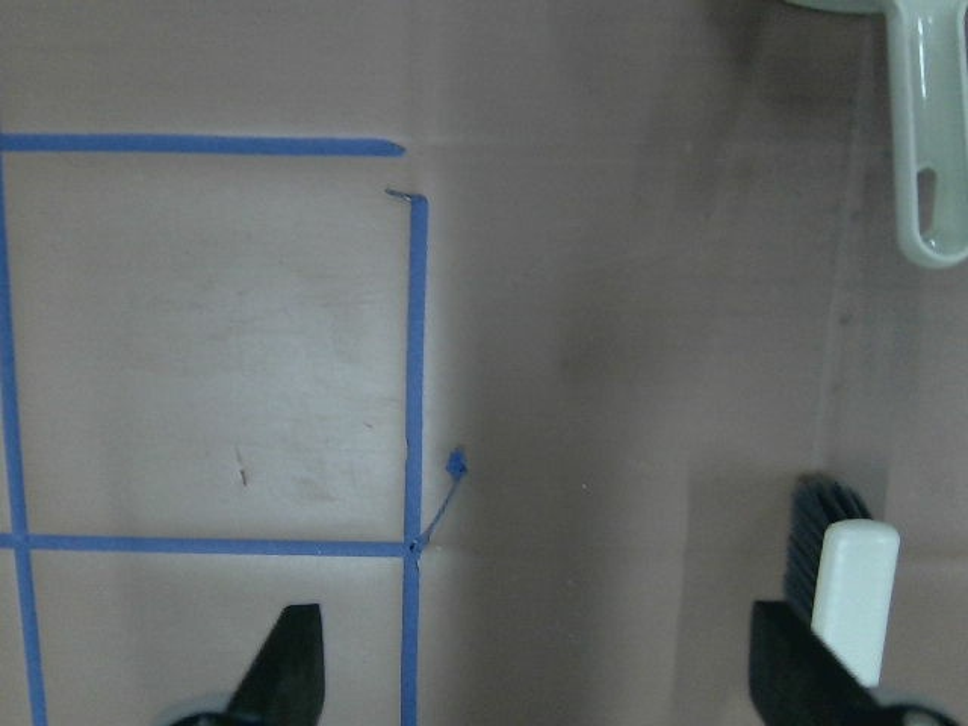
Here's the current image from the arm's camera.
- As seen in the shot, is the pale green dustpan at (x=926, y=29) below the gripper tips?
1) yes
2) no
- 2) no
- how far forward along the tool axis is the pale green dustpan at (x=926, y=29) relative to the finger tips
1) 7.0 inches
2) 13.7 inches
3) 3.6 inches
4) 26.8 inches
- 1) 7.0 inches
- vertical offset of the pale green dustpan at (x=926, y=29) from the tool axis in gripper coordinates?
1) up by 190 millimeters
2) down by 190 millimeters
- 1) up by 190 millimeters
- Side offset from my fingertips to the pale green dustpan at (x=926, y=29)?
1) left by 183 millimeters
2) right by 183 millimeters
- 2) right by 183 millimeters
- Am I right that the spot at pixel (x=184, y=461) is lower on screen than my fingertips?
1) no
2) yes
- 1) no
